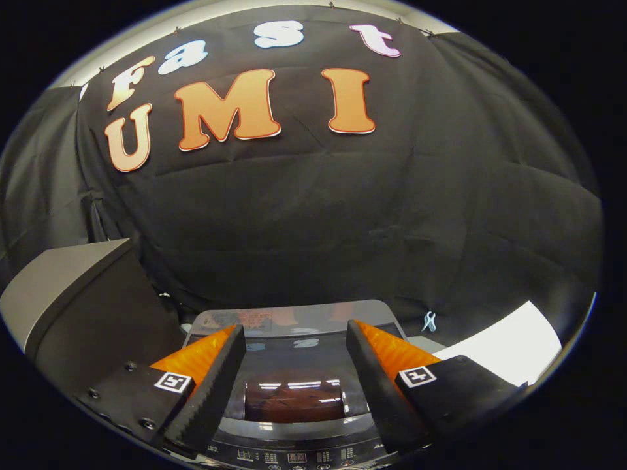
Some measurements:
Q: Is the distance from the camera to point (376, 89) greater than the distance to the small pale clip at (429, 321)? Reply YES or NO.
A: NO
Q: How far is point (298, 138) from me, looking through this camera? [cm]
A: 62 cm
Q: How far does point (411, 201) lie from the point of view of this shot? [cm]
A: 75 cm
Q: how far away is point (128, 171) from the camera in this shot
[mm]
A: 573 mm
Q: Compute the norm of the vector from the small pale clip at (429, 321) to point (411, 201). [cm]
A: 89 cm
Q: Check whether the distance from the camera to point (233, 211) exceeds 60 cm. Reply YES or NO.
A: YES
